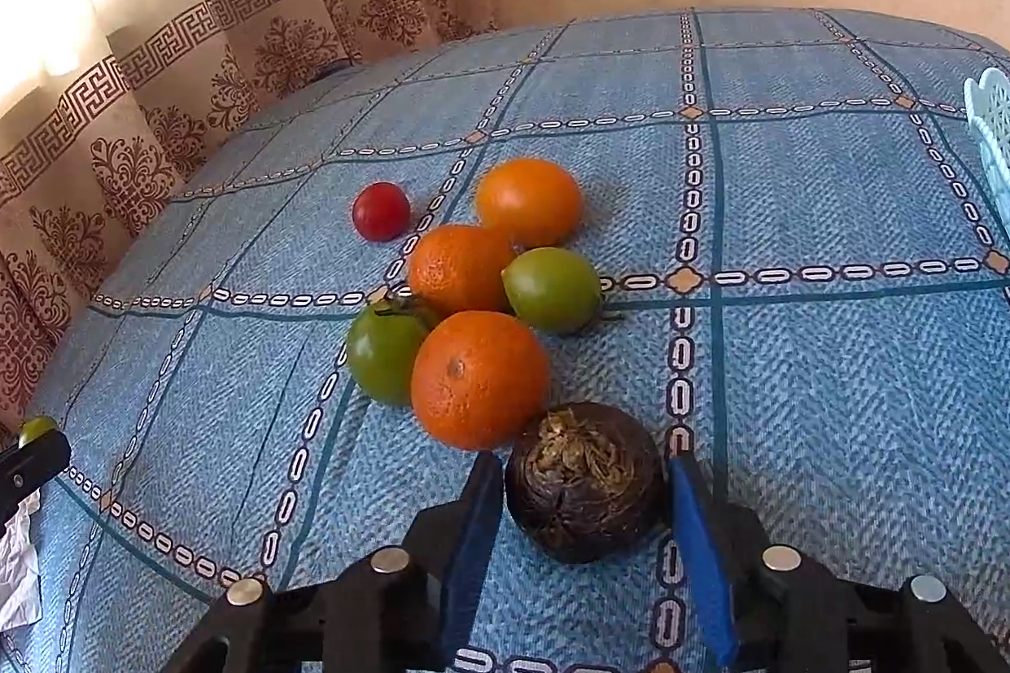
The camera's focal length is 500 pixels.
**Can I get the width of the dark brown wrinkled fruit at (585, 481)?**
Somewhere near 3.9cm.

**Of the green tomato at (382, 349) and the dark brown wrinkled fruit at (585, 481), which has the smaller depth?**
Closer: the dark brown wrinkled fruit

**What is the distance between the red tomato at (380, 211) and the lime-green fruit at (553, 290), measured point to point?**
Best guess: 11.6cm.

